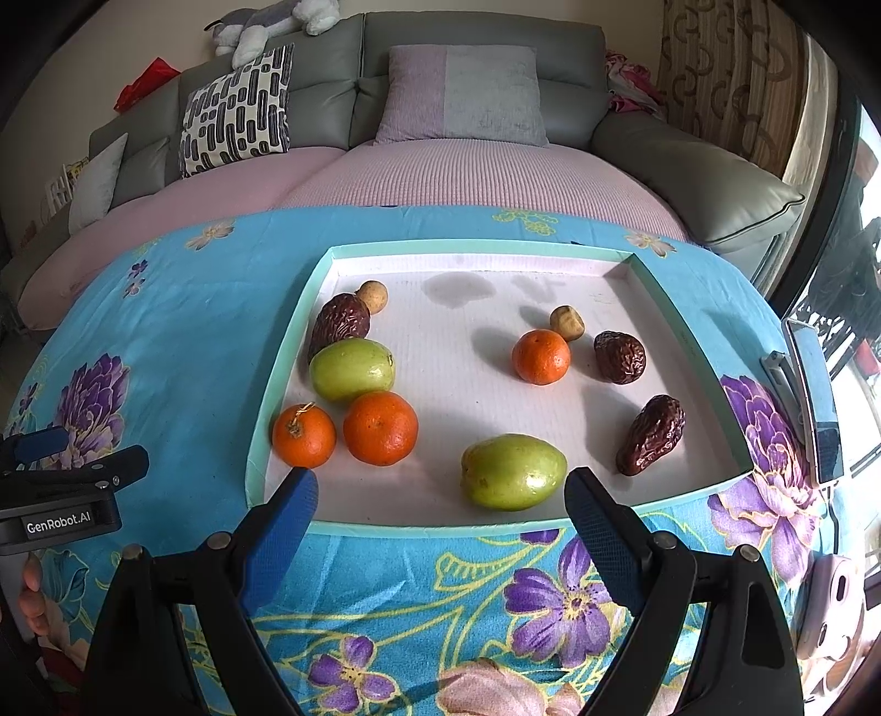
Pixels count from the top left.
To move the large dark wrinkled fruit at pixel (x=656, y=431) onto the spot of the green fruit at pixel (x=509, y=471) by the shortest path, which way does it go in the image, left or right?
Answer: left
Measuring each object's horizontal distance from the right edge of the image, which is closer, the orange at pixel (x=380, y=426) or the large dark wrinkled fruit at pixel (x=656, y=431)?
Answer: the large dark wrinkled fruit
